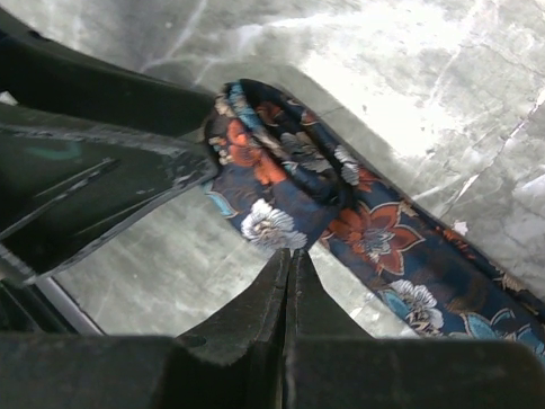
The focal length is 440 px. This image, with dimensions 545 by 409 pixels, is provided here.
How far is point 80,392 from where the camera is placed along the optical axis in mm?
32

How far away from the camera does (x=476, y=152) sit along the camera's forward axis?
0.155 meters

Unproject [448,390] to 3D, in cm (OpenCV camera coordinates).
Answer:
(1.2, 1.3, 3.0)

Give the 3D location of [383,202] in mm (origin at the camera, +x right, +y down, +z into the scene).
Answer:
(43, -1, 171)

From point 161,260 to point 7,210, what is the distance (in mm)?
127

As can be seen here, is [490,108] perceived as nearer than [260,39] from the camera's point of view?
Yes

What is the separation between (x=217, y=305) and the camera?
0.870 ft

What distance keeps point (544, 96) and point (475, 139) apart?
0.084 feet

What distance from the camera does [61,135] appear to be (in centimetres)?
15.4

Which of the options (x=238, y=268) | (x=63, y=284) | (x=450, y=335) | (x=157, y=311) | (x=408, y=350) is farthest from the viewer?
(x=63, y=284)

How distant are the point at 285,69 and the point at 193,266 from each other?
133mm

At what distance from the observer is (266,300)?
0.326ft

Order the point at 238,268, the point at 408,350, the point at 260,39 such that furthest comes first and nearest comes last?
1. the point at 238,268
2. the point at 260,39
3. the point at 408,350

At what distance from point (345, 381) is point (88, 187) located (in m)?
0.157

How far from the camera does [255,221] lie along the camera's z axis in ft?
0.555

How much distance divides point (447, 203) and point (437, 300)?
0.038 meters

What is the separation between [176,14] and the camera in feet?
0.703

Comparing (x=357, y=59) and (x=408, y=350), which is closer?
(x=408, y=350)

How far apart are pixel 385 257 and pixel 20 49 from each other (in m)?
0.171

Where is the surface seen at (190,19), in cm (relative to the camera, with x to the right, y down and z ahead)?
(-3.8, -8.7, 21.0)

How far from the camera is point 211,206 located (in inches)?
9.53

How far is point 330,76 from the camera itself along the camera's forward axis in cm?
17.9

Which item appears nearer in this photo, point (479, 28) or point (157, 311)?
point (479, 28)
